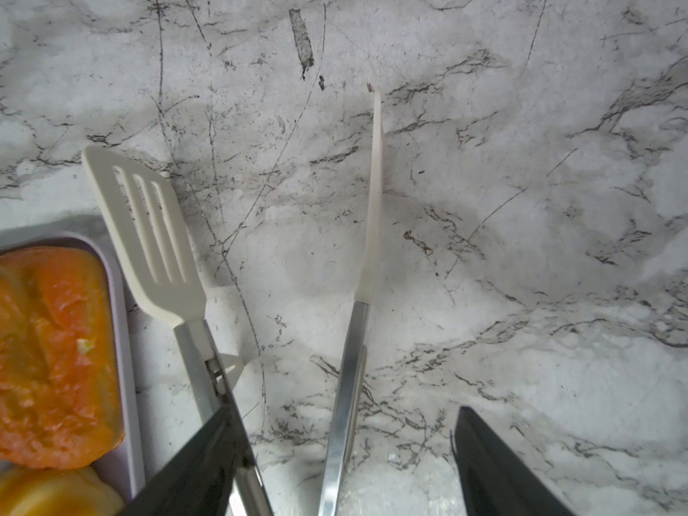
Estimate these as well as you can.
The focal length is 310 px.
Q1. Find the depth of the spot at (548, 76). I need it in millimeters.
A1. It's roughly 177 millimeters from the lens.

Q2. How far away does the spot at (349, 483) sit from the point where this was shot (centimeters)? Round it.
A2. That's 17 centimeters.

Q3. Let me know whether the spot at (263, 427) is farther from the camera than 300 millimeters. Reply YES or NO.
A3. NO

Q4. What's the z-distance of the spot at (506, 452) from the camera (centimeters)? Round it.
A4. Looks like 7 centimeters.

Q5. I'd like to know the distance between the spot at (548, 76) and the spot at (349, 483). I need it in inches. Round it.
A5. They're about 10 inches apart.

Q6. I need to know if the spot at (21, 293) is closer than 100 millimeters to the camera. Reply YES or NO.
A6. NO

